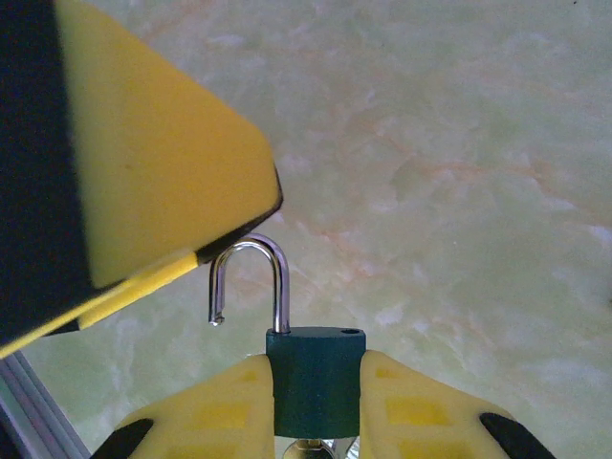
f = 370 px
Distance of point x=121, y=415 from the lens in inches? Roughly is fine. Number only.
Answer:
9
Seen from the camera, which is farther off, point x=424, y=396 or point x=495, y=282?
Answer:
point x=495, y=282
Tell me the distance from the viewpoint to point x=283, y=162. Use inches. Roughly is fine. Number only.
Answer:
8
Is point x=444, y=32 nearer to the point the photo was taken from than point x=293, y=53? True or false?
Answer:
true
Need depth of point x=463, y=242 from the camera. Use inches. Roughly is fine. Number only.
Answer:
7
